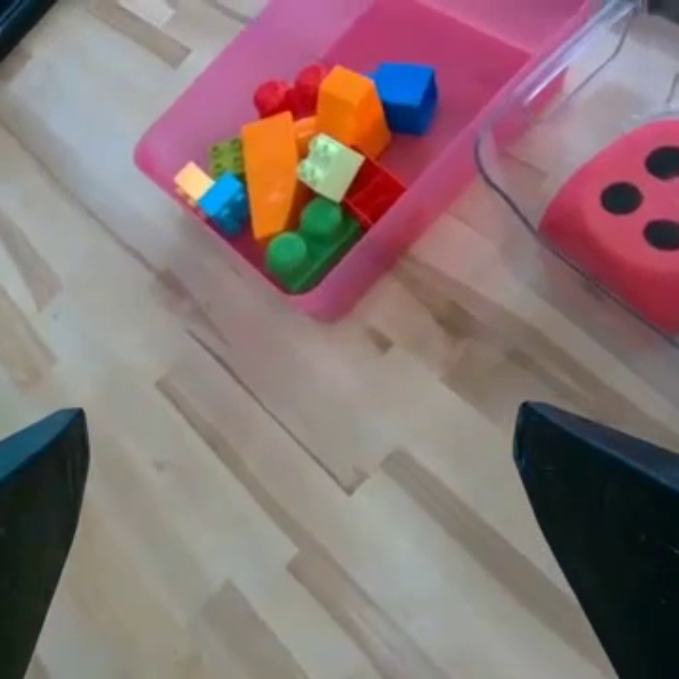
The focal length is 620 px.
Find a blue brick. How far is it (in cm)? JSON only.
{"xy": [406, 83], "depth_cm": 40.3}
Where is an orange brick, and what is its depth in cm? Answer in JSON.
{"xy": [351, 121], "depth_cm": 38.6}
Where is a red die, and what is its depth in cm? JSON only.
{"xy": [670, 217], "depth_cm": 27.4}
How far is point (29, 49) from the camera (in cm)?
62.6
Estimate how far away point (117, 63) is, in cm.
56.9
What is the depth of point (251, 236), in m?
0.447
